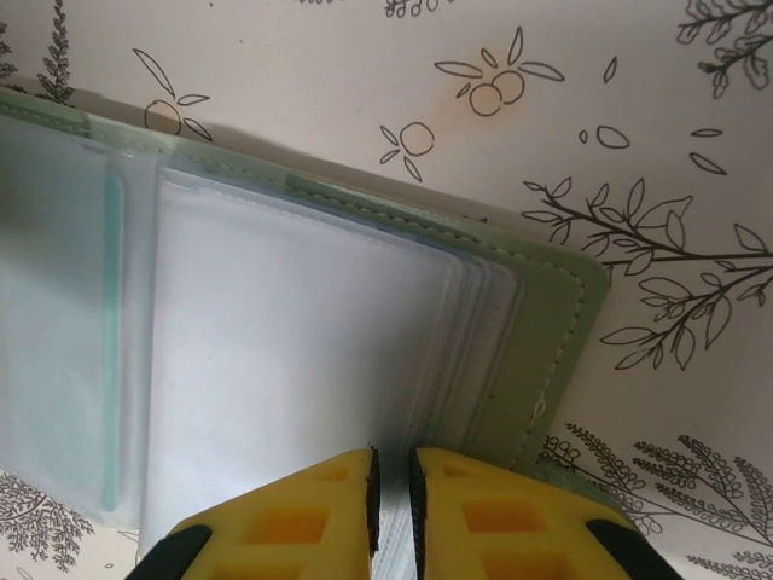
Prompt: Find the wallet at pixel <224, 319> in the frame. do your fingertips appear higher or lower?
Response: lower

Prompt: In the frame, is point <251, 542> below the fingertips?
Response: yes

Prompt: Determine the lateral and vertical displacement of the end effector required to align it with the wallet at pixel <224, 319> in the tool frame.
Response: left 35 mm, up 26 mm

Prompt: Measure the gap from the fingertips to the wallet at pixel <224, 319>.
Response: 46 mm

